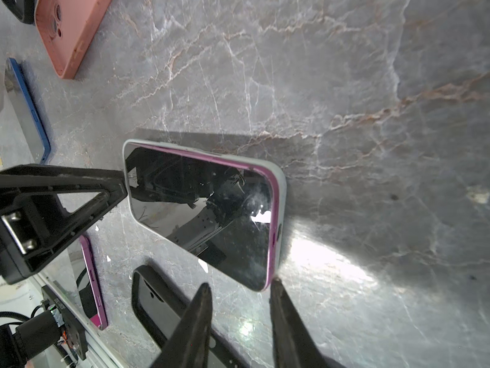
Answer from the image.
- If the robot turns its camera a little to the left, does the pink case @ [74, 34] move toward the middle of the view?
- yes
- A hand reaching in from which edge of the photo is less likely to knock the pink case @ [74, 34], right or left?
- right
